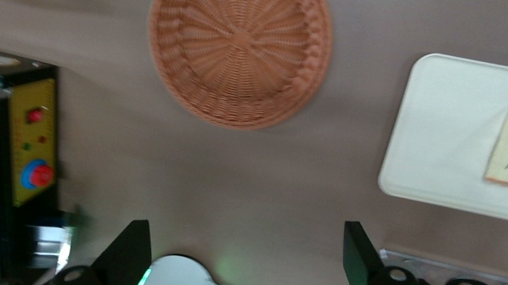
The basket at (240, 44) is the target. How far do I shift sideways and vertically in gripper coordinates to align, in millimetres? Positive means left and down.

(42, -114)

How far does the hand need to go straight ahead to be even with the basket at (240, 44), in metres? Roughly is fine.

0.42

